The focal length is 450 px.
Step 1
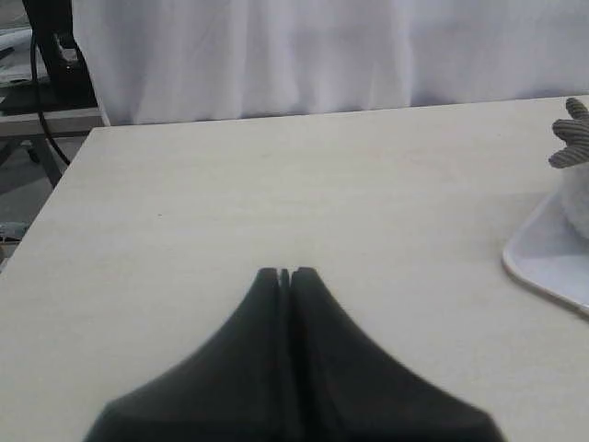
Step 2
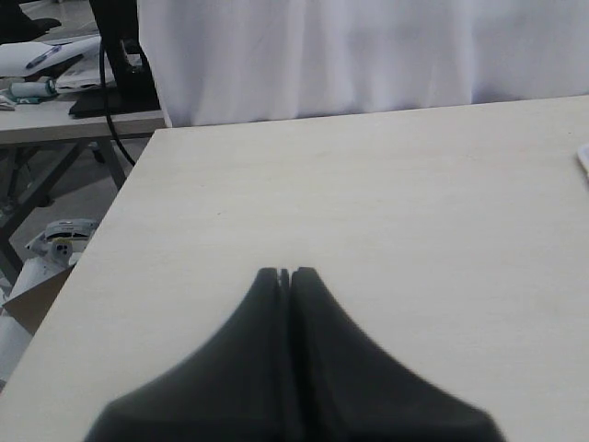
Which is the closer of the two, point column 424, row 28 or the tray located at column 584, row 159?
The tray located at column 584, row 159.

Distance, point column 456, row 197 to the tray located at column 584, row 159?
166 millimeters.

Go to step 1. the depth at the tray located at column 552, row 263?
397 millimeters.

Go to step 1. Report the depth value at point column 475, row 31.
659 millimeters.

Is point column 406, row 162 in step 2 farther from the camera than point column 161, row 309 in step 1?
Yes.

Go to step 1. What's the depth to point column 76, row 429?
291 millimeters.

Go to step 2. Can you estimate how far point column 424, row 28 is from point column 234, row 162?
315 millimeters.

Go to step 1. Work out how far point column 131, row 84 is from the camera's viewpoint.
647 millimeters.

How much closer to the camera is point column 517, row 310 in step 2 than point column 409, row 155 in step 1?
225 millimeters.

